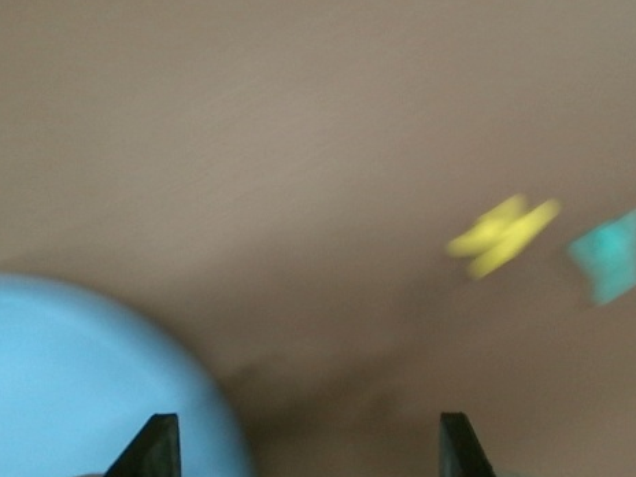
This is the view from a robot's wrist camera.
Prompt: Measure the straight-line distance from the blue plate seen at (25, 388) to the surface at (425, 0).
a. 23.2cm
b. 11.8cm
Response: a

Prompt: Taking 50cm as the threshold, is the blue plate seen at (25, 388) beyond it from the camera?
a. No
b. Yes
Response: a

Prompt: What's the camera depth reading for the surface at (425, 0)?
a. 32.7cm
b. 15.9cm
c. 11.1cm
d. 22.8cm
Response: d

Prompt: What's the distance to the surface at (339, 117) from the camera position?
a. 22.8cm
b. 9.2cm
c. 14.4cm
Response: a

